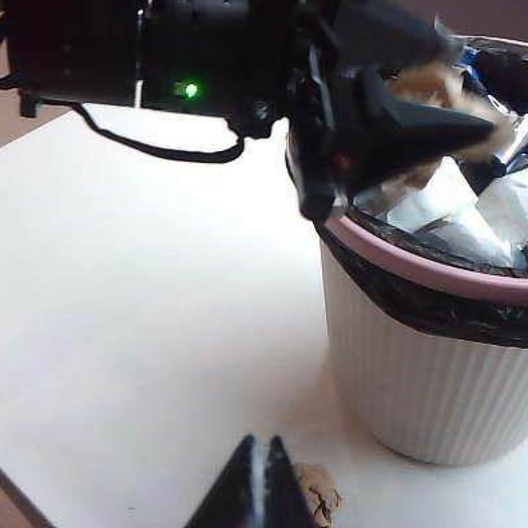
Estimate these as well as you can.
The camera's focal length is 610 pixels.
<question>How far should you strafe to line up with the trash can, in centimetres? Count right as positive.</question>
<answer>8.7</answer>
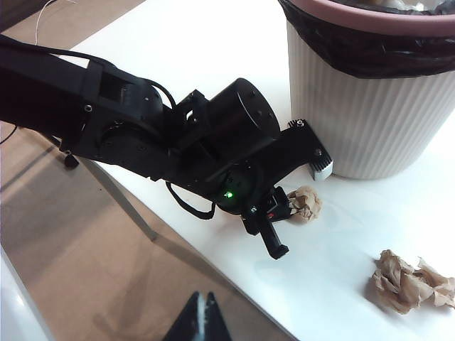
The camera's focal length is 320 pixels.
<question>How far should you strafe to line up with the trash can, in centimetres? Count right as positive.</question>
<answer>12.0</answer>
